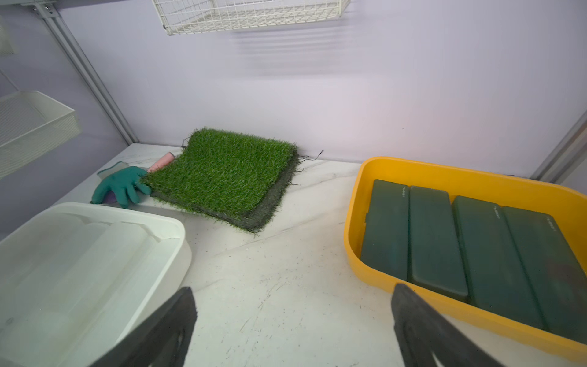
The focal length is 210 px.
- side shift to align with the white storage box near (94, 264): 35 centimetres left
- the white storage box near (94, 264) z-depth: 37 centimetres
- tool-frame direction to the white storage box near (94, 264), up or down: down
